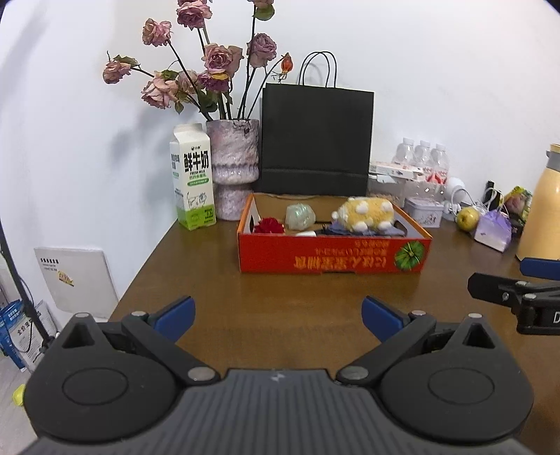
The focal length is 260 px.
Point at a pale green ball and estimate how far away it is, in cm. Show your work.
Location: (299, 216)
Edge pixels: (285, 217), (315, 217)
Size in pixels = 315 - 285 = 30 px
Real size ≈ 6.7 cm
Distance = focal length · real size / size in pixels = 260 · 6.7 / 30 = 58.1 cm
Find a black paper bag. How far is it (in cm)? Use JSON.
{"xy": [317, 140], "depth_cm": 56.0}
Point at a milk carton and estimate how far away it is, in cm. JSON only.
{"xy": [193, 177], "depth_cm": 52.9}
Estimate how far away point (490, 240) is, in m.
0.516
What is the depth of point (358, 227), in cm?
40.7
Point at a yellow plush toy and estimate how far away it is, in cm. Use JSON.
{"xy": [364, 214], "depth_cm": 40.8}
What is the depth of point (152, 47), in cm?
52.4
